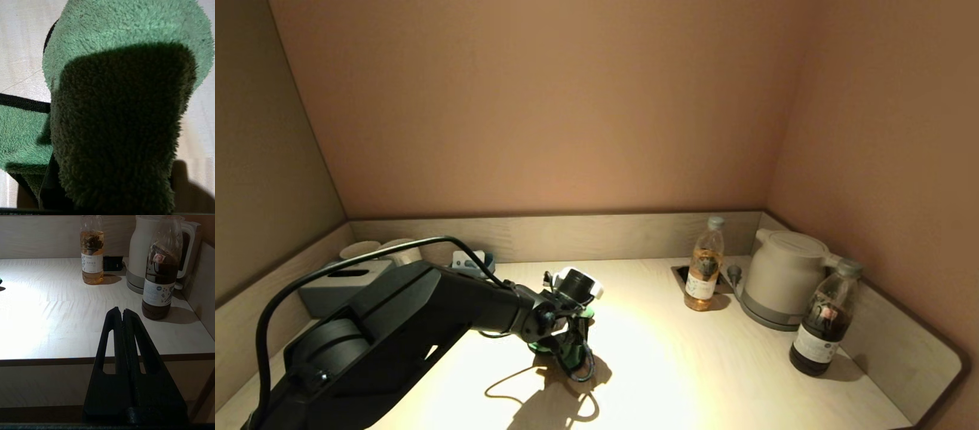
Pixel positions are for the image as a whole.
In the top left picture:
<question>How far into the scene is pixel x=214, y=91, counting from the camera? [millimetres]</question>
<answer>139</answer>
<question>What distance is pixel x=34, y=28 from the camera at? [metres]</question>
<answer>0.13</answer>
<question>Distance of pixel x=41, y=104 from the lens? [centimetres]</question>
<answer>12</answer>
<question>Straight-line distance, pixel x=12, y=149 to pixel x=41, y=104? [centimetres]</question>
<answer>3</answer>
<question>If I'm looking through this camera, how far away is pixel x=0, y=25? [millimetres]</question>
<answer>127</answer>
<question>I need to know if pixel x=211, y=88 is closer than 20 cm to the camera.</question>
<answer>yes</answer>
